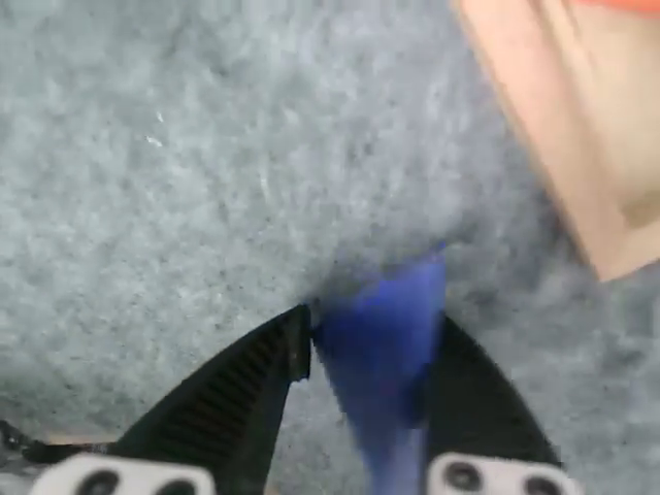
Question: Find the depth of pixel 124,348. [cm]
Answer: Pixel 124,348 sits about 13.1 centimeters away.

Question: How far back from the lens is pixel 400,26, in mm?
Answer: About 87 millimeters.

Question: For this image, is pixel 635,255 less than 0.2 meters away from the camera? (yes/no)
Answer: yes

